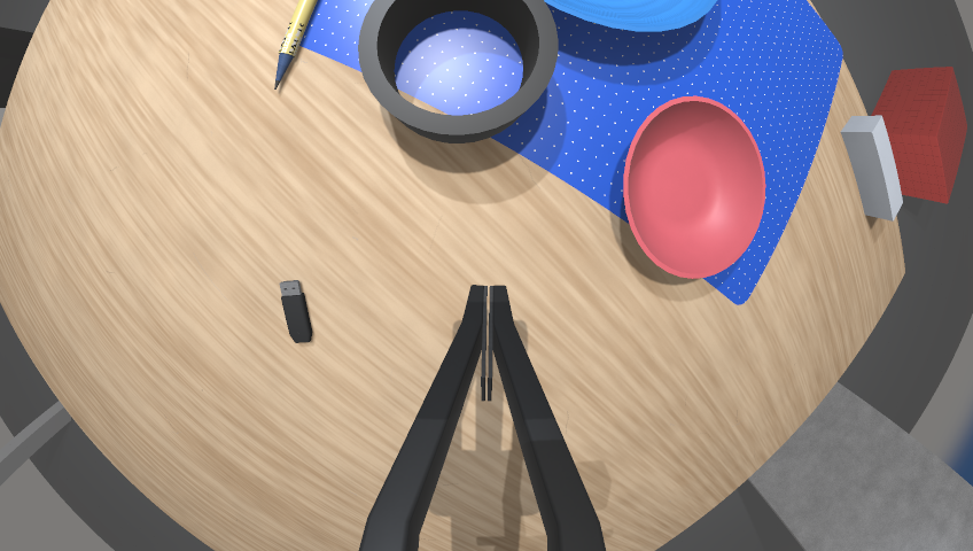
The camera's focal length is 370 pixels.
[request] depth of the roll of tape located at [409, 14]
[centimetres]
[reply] about 16.3 cm
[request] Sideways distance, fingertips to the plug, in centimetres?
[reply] 12.5 cm left
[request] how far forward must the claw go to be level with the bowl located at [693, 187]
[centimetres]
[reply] about 11.5 cm
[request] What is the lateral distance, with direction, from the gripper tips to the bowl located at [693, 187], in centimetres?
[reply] 13.6 cm right
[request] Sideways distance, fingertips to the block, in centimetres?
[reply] 35.0 cm right
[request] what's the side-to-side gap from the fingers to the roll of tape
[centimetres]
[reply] 4.5 cm left
